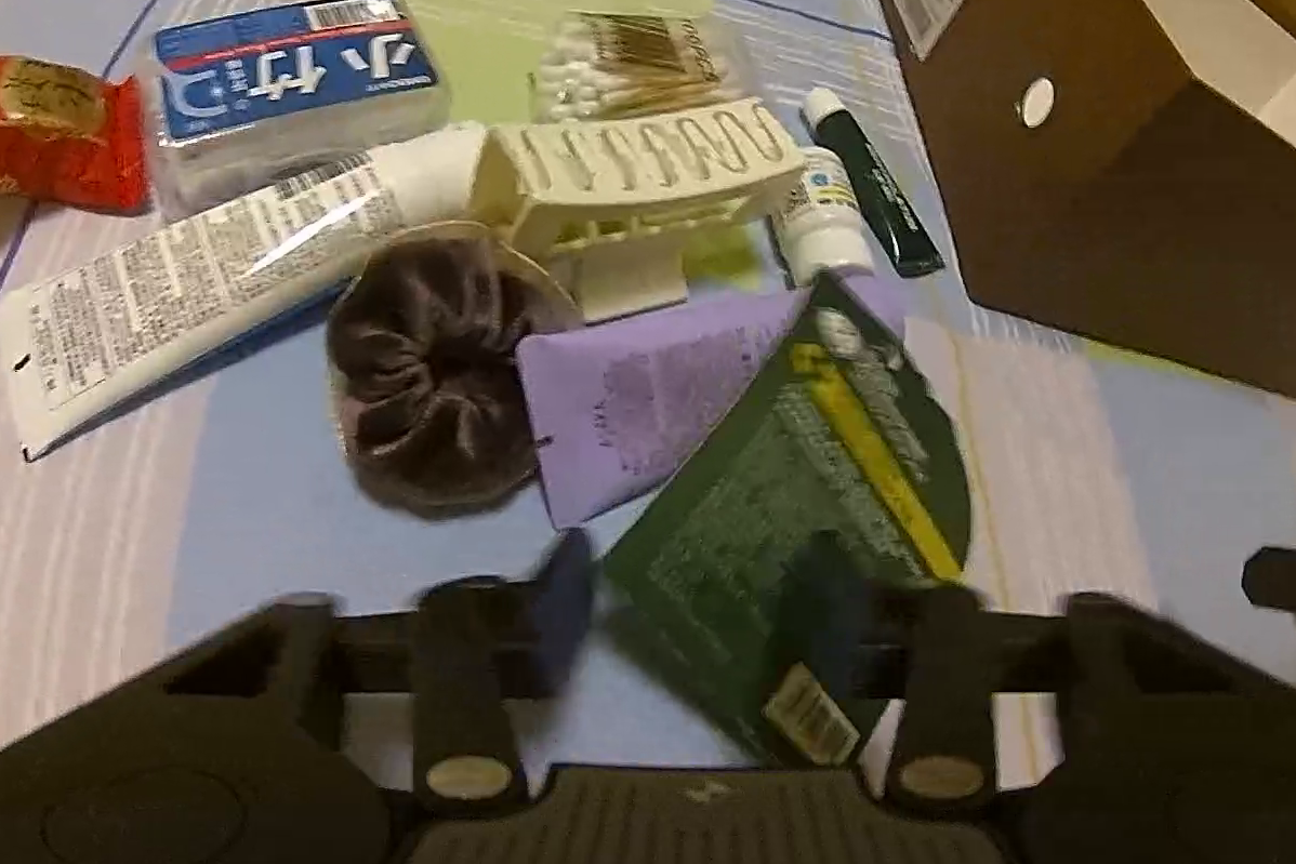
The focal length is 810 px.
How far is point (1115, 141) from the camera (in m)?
0.22
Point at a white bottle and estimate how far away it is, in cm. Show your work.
Position in the image: (818, 225)
Endpoints: (775, 228), (856, 205)
Size in the image = sqrt((856 - 775)**2 + (228 - 205)**2) = 84 px
True size ~ 2.6 cm
Depth = focal length * true size / size in the image = 810 * 2.6 / 84 = 25.1 cm
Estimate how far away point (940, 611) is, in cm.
9.5
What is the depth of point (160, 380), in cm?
15.4
